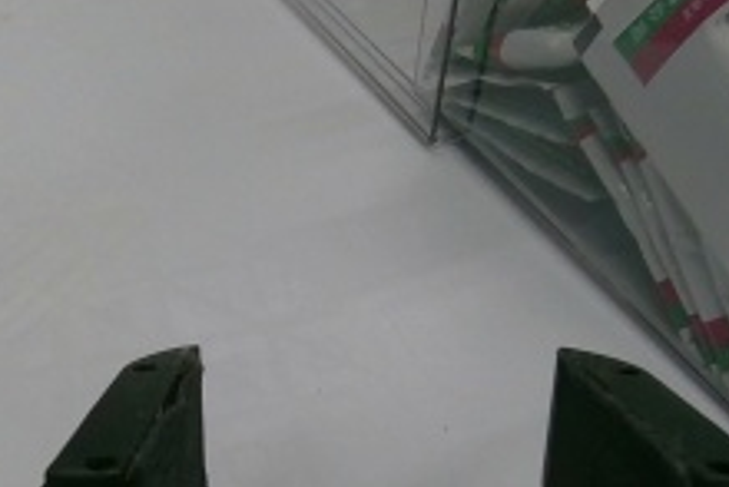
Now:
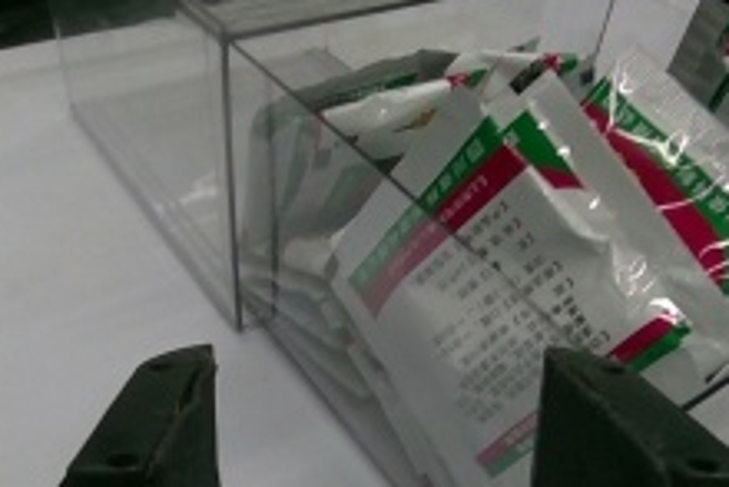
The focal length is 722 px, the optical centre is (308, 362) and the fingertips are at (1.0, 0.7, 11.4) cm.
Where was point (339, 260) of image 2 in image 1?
[602, 21]
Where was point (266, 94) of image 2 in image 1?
out of view
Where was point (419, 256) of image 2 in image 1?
out of view
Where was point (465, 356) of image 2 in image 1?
out of view
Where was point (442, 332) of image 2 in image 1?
out of view
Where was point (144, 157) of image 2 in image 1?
out of view
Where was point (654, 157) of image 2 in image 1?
out of view
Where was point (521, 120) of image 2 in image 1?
out of view
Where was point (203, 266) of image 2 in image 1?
[385, 82]
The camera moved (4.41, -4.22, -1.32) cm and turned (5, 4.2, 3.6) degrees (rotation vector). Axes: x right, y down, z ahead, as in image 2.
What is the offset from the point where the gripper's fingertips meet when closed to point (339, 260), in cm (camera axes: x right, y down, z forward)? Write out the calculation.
In image 1: (602, 21)
Lens distortion: small
With the camera's turn undone = (602, 21) rotated by (-5, -4.2, -3.6) degrees = (514, 88)
Disparity in x = 514 - 339 = 175 px
Pixels from centre = 514 - 308 = 206 px
Depth = (focal length · move right - pixels from centre · move ahead) / disparity = (722 · 4.41 - 206 · (-1.32)) / 175 = (3184.02 - (-271.92)) / 175 = 3455.94 / 175 = 19.7 cm
Right of the camera = (x - centre x) · depth / focal length = (339 - 308) · 19.7 / 722 = 0.8 cm
Down from the camera = (y - centre y) · depth / focal length = (260 - 362) · 19.7 / 722 = -2.8 cm
From the fingertips = (right, down, depth) - fingertips = (0.8, -2.8, 19.7) - (1.0, 0.7, 11.4) = (-0.2, -3.5, 8.3) cm
Between the fingers? no
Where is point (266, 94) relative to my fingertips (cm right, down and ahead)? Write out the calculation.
In image 1: out of view, so can't triangulate
Depth by eye ≈ 18.8 cm
Right of the camera = (x - centre x) · depth / focal length = (266 - 308) · 18.8 / 722 = -1.1 cm
Down from the camera = (y - centre y) · depth / focal length = (94 - 362) · 18.8 / 722 = -7.0 cm
From the fingertips = (right, down, depth) - fingertips = (-1.1, -7.0, 18.8) - (1.0, 0.7, 11.4) = (-2.1, -7.7, 7.4) cm
Between the fingers? no
